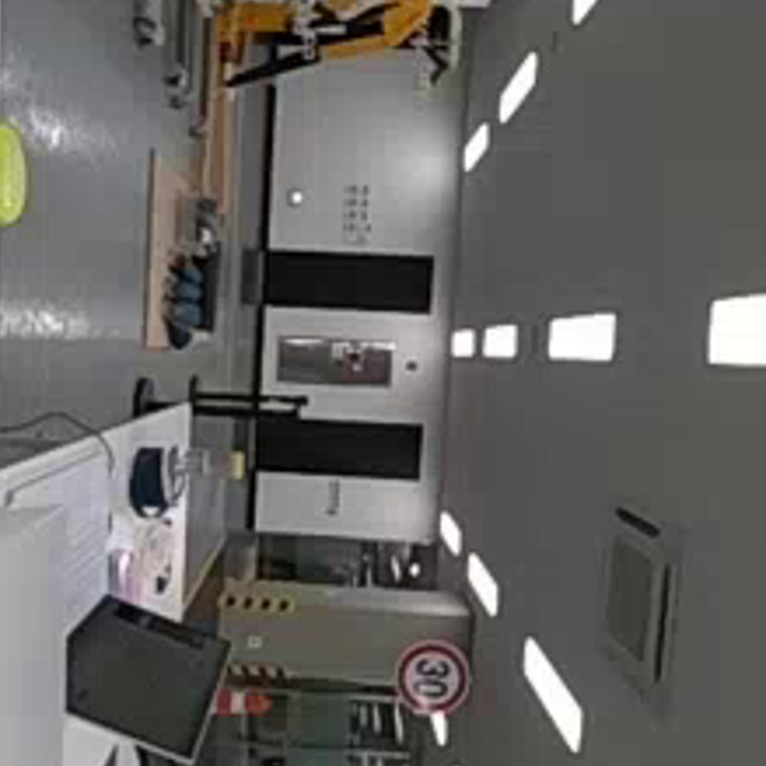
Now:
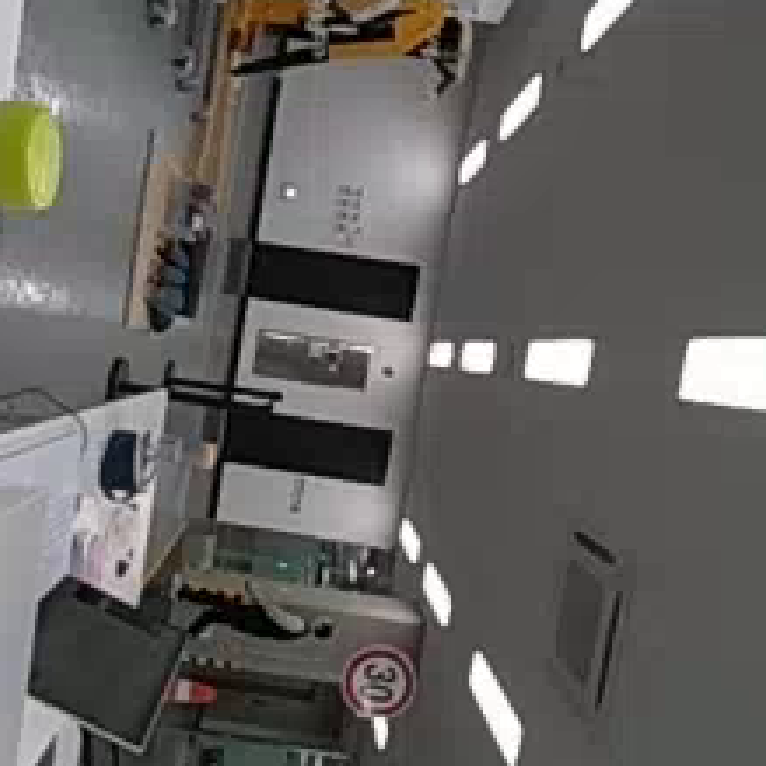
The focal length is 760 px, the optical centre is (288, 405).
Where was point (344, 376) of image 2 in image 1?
[369, 374]
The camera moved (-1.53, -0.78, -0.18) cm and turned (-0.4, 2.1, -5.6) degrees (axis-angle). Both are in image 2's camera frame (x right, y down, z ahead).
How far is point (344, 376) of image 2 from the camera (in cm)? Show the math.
In image 1: (369, 374)
Lens distortion: small
With the camera's turn undone = (369, 374) rotated by (0.4, -2.1, 5.6) degrees = (344, 375)
Parallax in y = 375 − 376 = -1 px, too small to triangulate
Depth ≈ 784.2 cm
